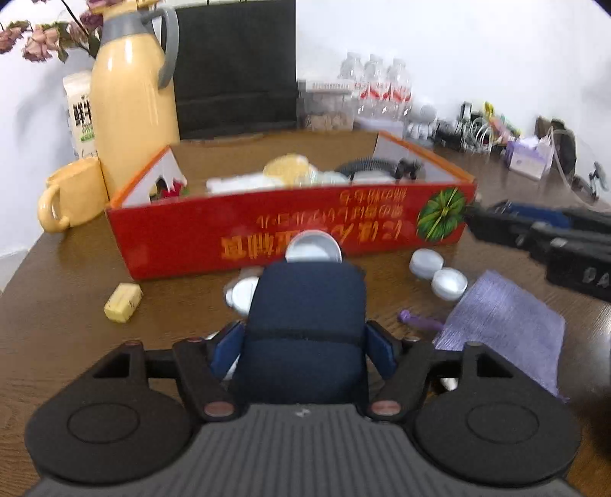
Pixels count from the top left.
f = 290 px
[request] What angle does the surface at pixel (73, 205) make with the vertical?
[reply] ~1 deg
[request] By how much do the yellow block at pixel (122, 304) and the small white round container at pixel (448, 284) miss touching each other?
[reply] ~23 cm
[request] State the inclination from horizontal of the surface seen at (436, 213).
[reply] ~88 deg
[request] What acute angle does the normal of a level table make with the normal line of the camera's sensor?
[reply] ~56 deg
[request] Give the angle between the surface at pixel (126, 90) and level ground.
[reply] ~86 deg
